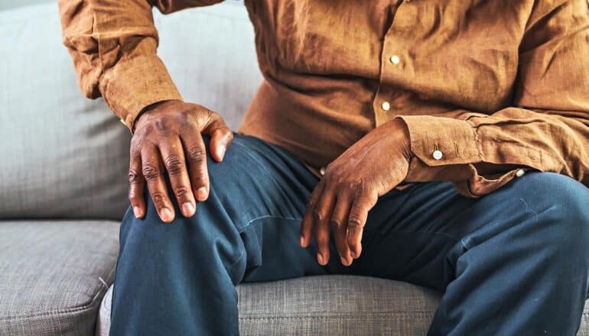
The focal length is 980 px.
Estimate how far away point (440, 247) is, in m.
1.346
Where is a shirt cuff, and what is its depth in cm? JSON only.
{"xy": [442, 140], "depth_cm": 128.3}
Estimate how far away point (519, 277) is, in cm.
118.4
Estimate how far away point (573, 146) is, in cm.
132.7
